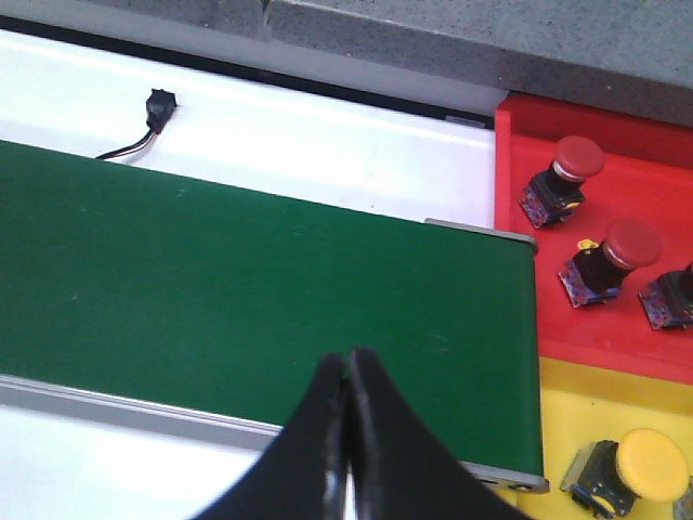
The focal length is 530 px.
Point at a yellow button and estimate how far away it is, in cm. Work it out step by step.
Pixel: (651, 463)
Edge pixels: (652, 429), (652, 499)
Size in pixels = 499 − 429 = 70 px
Physical size ≈ 3.6 cm
Distance from the camera = focal length × physical size / size in pixels = 530 × 3.6 / 70 = 27.3 cm
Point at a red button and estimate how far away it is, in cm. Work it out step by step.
Pixel: (578, 154)
Edge pixels: (563, 139), (596, 172)
Size in pixels = √((596 − 563)² + (172 − 139)²) = 47 px
Physical size ≈ 3.5 cm
Distance from the camera = focal length × physical size / size in pixels = 530 × 3.5 / 47 = 39.5 cm
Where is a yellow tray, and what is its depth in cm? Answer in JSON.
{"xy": [590, 403], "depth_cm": 37.5}
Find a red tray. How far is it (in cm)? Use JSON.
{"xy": [643, 183], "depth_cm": 49.0}
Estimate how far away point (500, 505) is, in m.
0.06
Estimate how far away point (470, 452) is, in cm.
28.5
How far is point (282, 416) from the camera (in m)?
0.28
